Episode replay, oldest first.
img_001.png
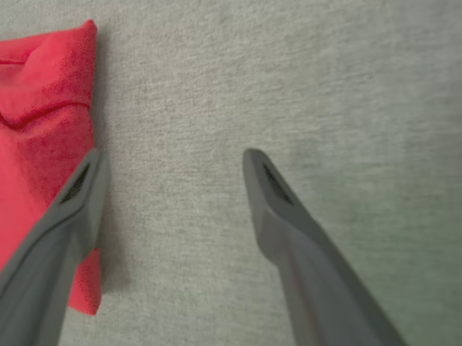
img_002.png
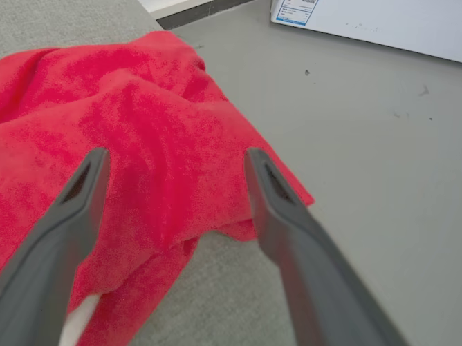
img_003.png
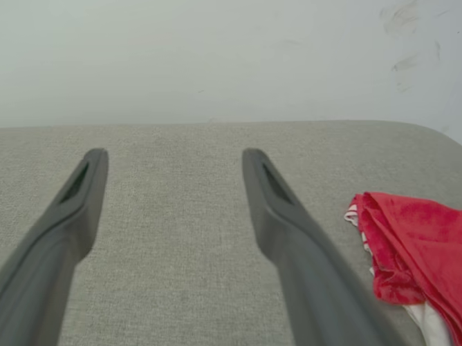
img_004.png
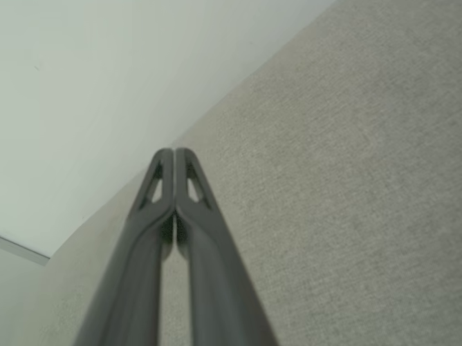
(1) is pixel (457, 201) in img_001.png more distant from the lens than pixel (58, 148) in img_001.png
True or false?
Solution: False.
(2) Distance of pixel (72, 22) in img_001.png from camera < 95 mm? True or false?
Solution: False.
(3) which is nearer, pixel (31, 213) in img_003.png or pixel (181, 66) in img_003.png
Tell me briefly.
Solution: Going with pixel (31, 213) in img_003.png.
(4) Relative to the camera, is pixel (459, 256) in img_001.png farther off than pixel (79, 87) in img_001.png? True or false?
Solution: False.
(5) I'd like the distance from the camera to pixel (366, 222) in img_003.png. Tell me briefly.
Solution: 322 mm.
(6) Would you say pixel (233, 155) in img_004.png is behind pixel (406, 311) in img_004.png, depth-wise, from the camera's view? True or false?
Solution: True.
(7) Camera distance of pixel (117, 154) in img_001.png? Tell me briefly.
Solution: About 163 mm from the camera.
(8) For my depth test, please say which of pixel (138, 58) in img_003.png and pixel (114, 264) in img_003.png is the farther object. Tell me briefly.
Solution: That would be pixel (138, 58) in img_003.png.
